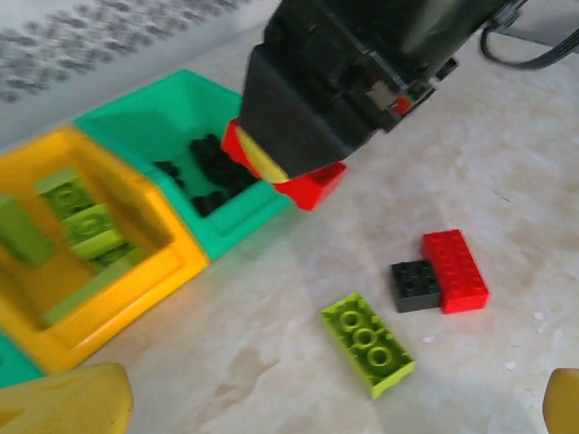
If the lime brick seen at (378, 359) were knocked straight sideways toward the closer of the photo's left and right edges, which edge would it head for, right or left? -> Right.
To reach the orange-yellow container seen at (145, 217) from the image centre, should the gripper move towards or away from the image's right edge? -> Away from.
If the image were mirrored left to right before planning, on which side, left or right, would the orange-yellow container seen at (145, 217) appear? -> Right.
